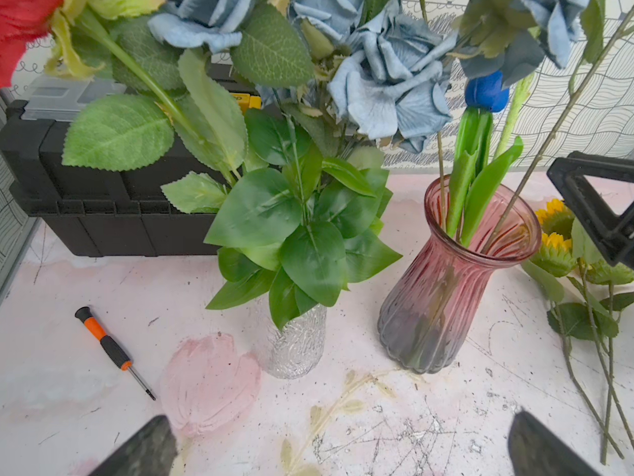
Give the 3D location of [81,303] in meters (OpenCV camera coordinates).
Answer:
(-0.290, 0.076, 0.447)

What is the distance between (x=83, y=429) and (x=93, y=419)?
11 mm

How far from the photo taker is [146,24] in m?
0.169

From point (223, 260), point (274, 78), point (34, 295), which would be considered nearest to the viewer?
point (274, 78)

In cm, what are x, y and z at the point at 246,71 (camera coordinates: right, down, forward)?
(-3.4, -7.7, 17.4)

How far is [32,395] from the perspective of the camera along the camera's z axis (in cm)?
37.8

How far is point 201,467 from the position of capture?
1.128 ft

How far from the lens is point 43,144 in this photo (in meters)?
0.363

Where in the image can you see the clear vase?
(295, 339)

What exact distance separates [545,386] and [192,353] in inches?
17.08

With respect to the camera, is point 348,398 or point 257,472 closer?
point 257,472

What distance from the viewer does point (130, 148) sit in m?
0.182

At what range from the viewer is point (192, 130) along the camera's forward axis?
18.5 cm

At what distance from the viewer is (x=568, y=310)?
45.8 centimetres

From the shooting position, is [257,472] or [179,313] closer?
[257,472]

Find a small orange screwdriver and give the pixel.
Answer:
(111,350)

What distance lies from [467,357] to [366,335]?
133 millimetres

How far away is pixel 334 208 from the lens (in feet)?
0.827

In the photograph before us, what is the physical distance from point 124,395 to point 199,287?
0.140 m
